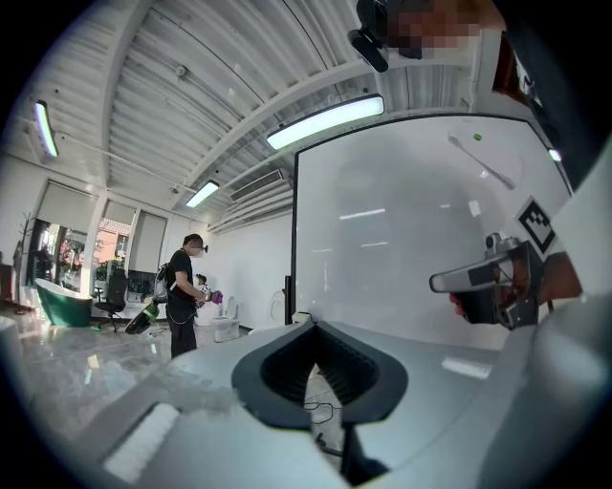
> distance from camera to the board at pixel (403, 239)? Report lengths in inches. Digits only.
13.9
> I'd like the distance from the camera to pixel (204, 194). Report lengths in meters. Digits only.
2.078
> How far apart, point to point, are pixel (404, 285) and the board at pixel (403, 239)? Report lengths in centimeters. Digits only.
12.3
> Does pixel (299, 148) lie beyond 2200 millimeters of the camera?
no
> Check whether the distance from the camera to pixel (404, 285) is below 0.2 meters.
no
